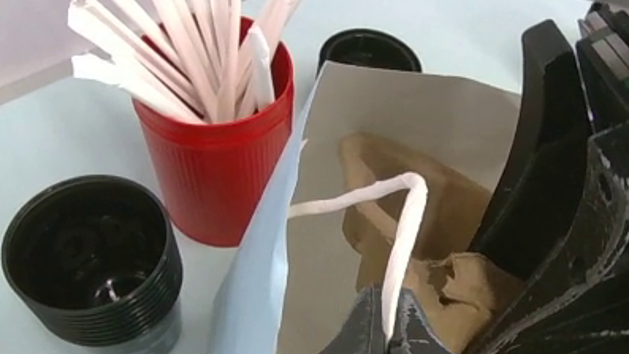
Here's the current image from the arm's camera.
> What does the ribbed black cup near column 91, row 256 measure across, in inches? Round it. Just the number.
3
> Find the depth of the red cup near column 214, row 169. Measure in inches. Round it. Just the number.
16
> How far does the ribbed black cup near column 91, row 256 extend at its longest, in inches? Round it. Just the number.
5
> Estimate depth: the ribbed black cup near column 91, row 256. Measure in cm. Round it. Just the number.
41
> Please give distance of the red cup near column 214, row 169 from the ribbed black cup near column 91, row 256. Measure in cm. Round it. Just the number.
10
